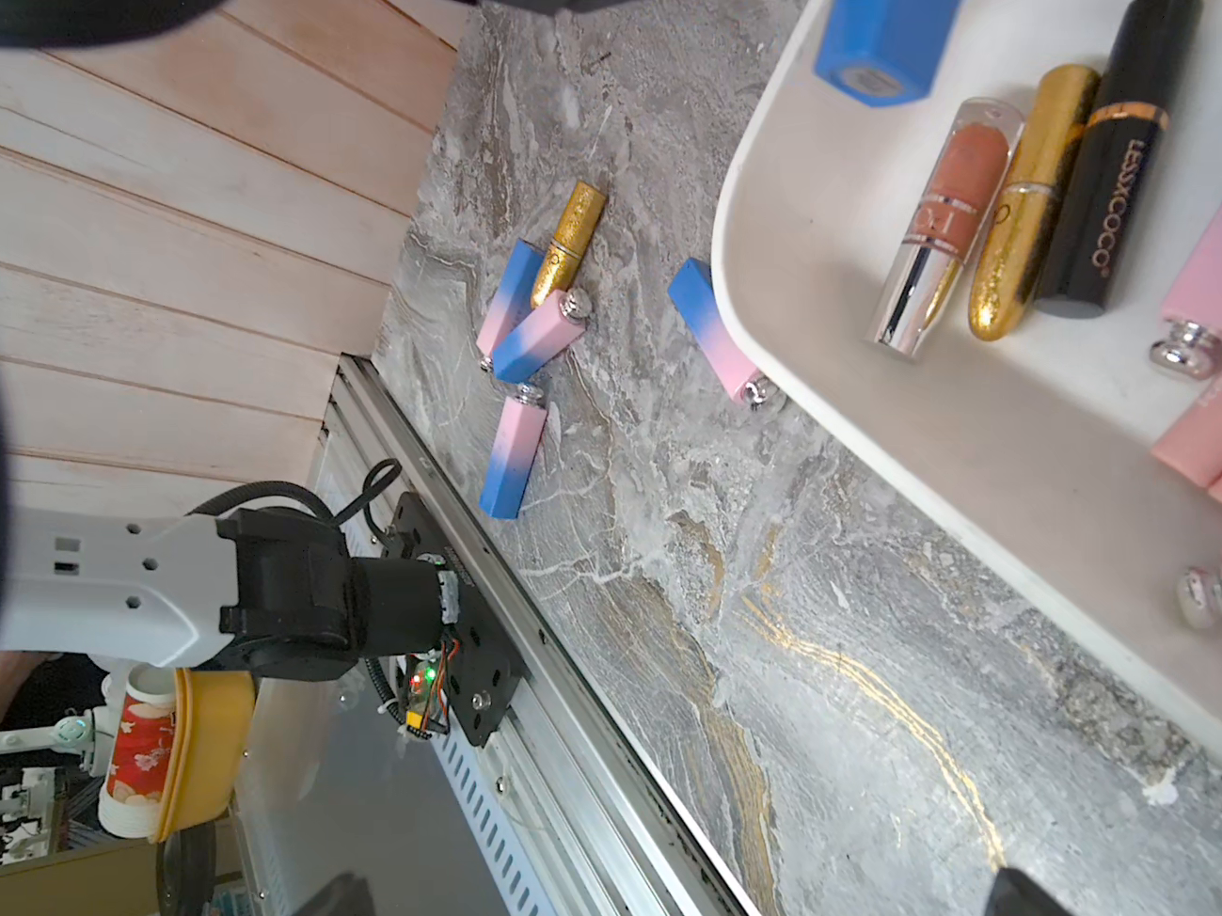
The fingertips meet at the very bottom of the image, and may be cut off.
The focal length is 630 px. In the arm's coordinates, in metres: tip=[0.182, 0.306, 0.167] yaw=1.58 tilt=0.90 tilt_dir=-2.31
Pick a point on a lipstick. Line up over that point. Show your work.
Lipstick: pixel (1149, 53)
Spot straight below the gripper: (1008, 753)
Gap right in the image ≈ 0.049 m
Gap up in the image ≈ 0.189 m
Image right, in the arm's axes = (cos(yaw), sin(yaw)) = (cos(1.58), sin(1.58)) = (-0.009, 1.000)
Image up, in the arm's axes = (-sin(yaw), cos(yaw)) = (-1.000, -0.009)
Move = gap right × image right + gap up × image up = 0.049 × (-0.009, 1.000) + 0.189 × (-1.000, -0.009) = (-0.189, 0.047) m
New position = tip + move = (0.182, 0.306) + (-0.189, 0.047) = (-0.007, 0.353) m
Distance to move = √((-0.189)² + 0.047²) = 0.195 m
Lined up to begin with (within 0.02 m)? 0.195 ≥ 0.02, so no
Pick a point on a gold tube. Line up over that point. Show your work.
Gold tube: pixel (1023, 213)
Spot straight below the gripper: (1008, 753)
Gap right in the image ≈ 0.015 m
Gap up in the image ≈ 0.157 m
Image right, in the arm's axes = (cos(yaw), sin(yaw)) = (cos(1.58), sin(1.58)) = (-0.009, 1.000)
Image up, in the arm's axes = (-sin(yaw), cos(yaw)) = (-1.000, -0.009)
Move = gap right × image right + gap up × image up = 0.015 × (-0.009, 1.000) + 0.157 × (-1.000, -0.009) = (-0.157, 0.014) m
New position = tip + move = (0.182, 0.306) + (-0.157, 0.014) = (0.025, 0.320) m
Distance to move = √((-0.157)² + 0.014²) = 0.158 m
Lined up to begin with (within 0.02 m)? 0.158 ≥ 0.02, so no
